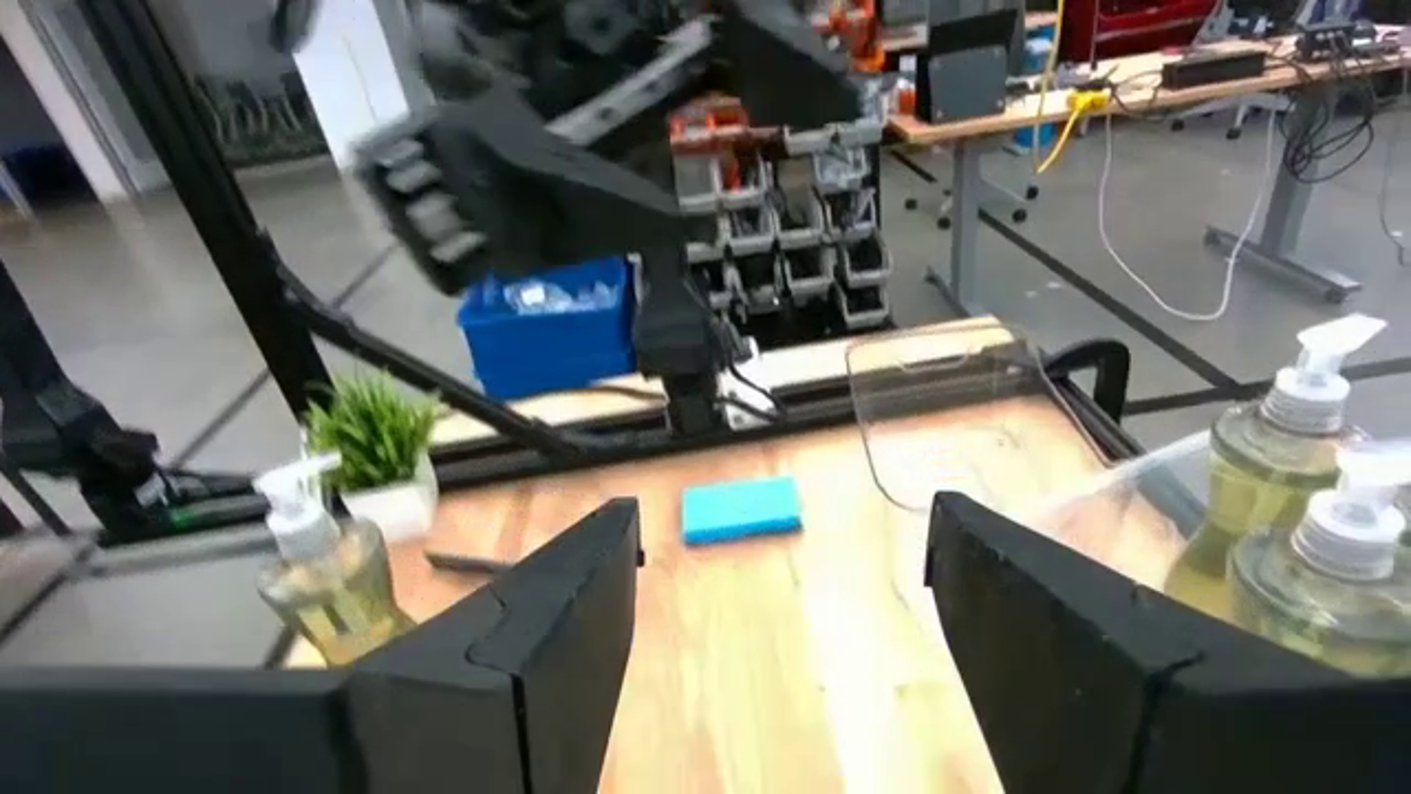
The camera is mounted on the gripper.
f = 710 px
The physical length of the sponge at x=741, y=508 comes to roughly 0.105 m.
The distance between the camera and the sponge at x=741, y=508 comes out to 0.635 m.
